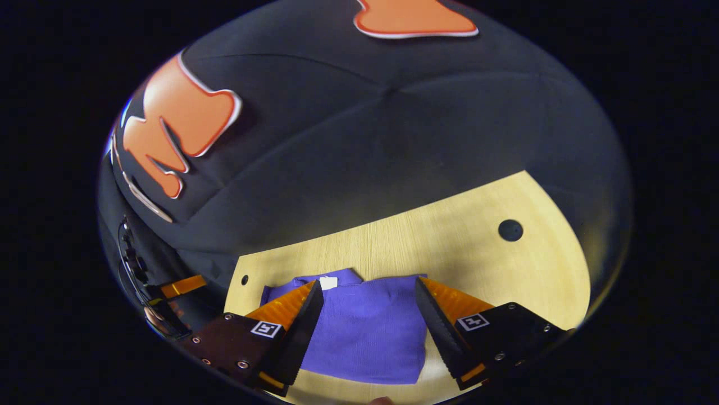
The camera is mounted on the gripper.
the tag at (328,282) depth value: 36.8 cm
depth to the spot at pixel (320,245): 48.7 cm
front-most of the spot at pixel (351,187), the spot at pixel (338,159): the spot at pixel (338,159)
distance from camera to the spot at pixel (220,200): 29.2 cm
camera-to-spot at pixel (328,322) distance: 29.7 cm
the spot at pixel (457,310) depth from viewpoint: 8.0 cm
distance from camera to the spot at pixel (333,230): 47.4 cm
